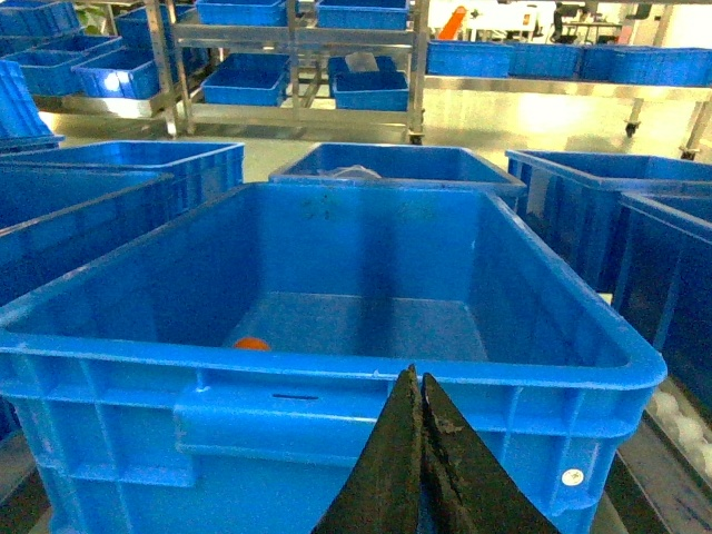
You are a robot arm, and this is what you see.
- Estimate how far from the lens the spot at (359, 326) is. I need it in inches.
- 21.9 inches
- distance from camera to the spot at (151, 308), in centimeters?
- 34.5 centimeters
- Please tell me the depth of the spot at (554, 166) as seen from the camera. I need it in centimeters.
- 73.0 centimeters
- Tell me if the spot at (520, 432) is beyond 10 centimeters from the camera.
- Yes
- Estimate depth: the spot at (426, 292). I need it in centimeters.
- 61.4 centimeters
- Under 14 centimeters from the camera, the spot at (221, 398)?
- No
